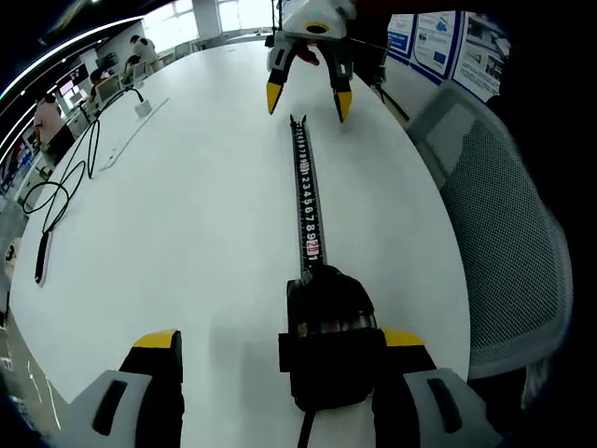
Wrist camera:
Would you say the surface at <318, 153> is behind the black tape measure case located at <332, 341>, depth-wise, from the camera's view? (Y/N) Y
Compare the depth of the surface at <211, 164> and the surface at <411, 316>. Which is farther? The surface at <211, 164>
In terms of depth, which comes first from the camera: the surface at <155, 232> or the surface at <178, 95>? The surface at <155, 232>
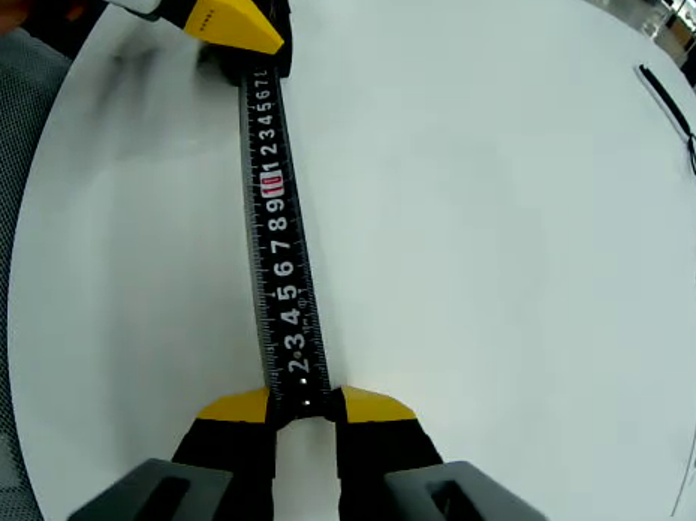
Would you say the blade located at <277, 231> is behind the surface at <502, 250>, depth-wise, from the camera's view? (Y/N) N
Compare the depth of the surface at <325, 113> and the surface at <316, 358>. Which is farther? The surface at <325, 113>
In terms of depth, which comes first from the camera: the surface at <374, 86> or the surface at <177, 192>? The surface at <177, 192>
